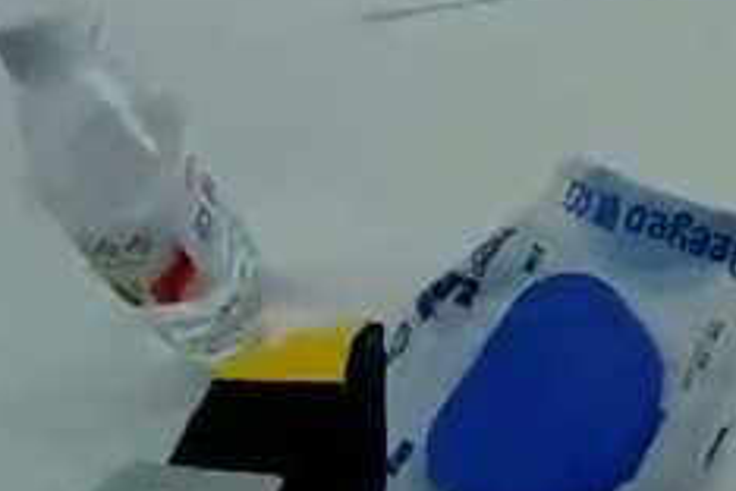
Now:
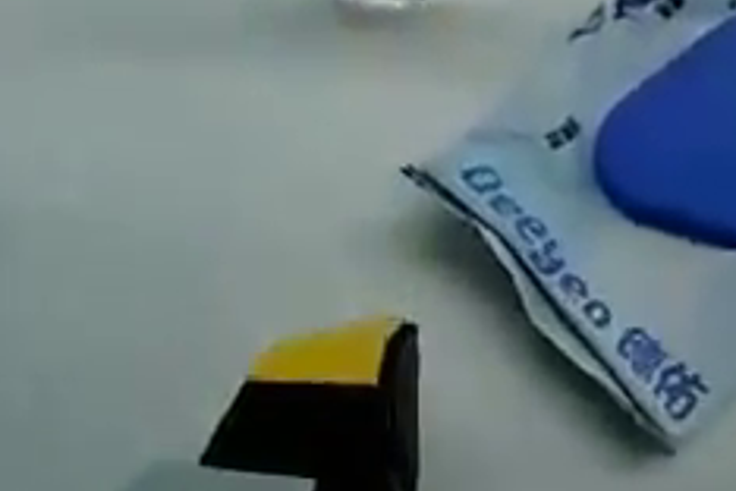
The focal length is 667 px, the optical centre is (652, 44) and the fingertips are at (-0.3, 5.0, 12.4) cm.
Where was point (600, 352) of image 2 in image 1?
out of view
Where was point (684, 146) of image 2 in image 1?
[505, 436]
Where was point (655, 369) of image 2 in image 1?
out of view
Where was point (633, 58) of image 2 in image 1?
[445, 359]
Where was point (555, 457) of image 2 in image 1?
out of view
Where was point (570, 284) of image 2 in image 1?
out of view
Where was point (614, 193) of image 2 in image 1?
out of view
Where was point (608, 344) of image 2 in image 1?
out of view
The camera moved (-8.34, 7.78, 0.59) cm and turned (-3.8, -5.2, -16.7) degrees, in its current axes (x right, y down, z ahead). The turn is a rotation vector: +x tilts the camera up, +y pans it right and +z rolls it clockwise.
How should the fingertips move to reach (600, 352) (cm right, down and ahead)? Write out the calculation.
Match in image 1: out of view, so can't triangulate
Estimated depth ≈ 15.4 cm
Right of the camera ≈ -1.3 cm
Down from the camera ≈ 7.7 cm
From the fingertips = (right, down, depth) - fingertips = (-1.3, 7.7, 15.4) - (-0.3, 5.0, 12.4) = (-1.0, 2.7, 3.0) cm
Between the fingers? no
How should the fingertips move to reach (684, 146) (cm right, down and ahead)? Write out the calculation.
Match in image 1: (505, 436)
Lens distortion: too large to triangulate
Estimated depth ≈ 21.4 cm
Right of the camera = (x - centre x) * depth / focal length = (684 - 652) * 21.4 / 667 = 1.0 cm
Down from the camera = (y - centre y) * depth / focal length = (146 - 44) * 21.4 / 667 = 3.3 cm
From the fingertips = (right, down, depth) - fingertips = (1.0, 3.3, 21.4) - (-0.3, 5.0, 12.4) = (1.3, -1.7, 9.0) cm
Between the fingers? no
